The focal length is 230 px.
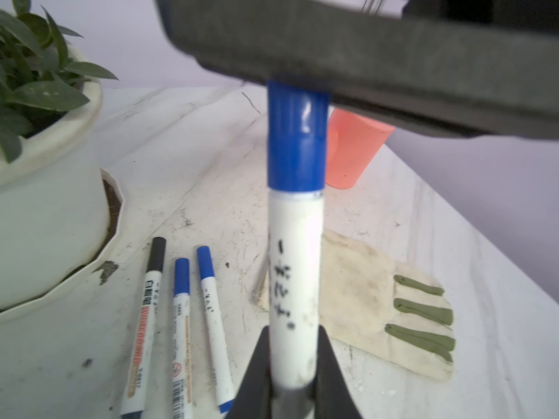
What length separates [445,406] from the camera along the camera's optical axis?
9.49 inches

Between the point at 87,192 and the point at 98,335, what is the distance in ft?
0.35

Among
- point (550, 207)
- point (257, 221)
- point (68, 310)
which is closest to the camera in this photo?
point (68, 310)

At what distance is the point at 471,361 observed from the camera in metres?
0.28

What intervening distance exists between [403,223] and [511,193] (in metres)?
0.26

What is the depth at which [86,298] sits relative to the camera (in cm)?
21.2

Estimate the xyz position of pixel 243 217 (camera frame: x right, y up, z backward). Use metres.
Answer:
(-0.045, -0.009, -0.309)

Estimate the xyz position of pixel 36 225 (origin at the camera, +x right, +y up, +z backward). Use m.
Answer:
(-0.147, -0.009, -0.153)

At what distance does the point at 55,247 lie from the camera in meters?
0.18

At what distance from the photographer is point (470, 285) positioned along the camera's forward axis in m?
0.36

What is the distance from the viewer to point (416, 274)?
0.33 m

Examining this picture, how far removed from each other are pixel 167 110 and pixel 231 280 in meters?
0.28

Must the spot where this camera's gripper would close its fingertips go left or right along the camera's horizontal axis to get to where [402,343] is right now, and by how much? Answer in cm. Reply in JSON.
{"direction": "right", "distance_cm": 13.5}

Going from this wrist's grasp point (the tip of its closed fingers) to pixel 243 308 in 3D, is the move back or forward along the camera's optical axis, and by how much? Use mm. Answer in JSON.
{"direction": "forward", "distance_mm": 149}

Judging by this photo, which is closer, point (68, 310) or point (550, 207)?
point (68, 310)

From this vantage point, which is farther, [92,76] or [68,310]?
[68,310]

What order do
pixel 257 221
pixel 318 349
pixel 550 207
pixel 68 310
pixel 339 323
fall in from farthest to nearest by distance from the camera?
pixel 550 207 → pixel 257 221 → pixel 339 323 → pixel 68 310 → pixel 318 349

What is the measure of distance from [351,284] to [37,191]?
28.4 cm

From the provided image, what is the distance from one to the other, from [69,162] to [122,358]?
14.4 centimetres

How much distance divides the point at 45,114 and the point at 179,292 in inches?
6.04

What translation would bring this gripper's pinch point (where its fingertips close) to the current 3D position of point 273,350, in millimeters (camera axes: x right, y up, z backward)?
(-7, 17, 35)

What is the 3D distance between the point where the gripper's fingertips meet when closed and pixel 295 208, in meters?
0.07

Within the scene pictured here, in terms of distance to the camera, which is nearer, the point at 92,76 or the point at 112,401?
the point at 92,76

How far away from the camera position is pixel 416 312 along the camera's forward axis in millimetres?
287

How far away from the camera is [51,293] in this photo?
19.7cm

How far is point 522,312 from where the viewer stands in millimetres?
358

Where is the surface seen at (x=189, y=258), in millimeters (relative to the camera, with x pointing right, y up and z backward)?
(-94, -48, -258)
